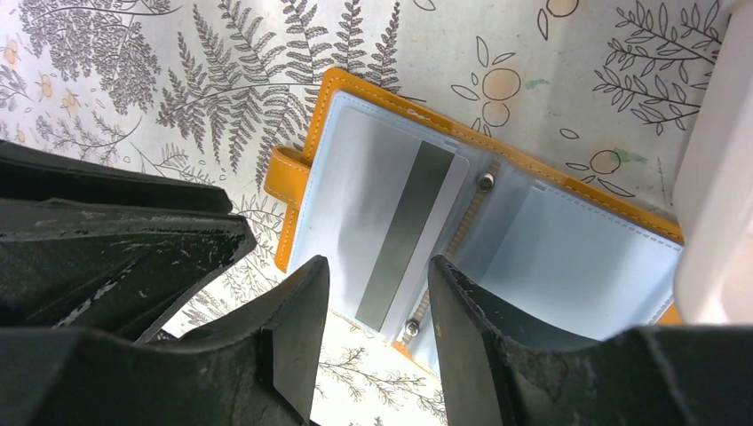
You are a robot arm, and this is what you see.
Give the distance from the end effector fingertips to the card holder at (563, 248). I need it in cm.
6.6
